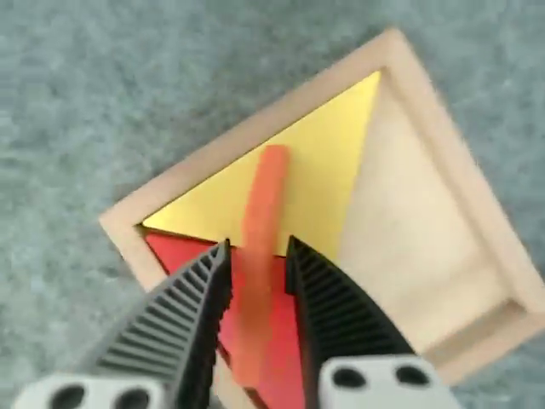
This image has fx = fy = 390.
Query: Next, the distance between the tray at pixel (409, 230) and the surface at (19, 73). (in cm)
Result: 13.9 centimeters
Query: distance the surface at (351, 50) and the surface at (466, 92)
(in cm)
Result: 4.1 centimeters
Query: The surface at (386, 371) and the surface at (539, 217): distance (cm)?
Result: 10.2 centimeters
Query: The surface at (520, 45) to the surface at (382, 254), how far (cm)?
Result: 8.3 centimeters
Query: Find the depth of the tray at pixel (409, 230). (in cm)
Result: 13.2 centimeters
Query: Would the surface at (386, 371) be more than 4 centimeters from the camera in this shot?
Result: yes
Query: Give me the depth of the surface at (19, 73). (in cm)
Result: 12.6 centimeters
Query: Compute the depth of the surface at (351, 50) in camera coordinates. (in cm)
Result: 12.8 centimeters
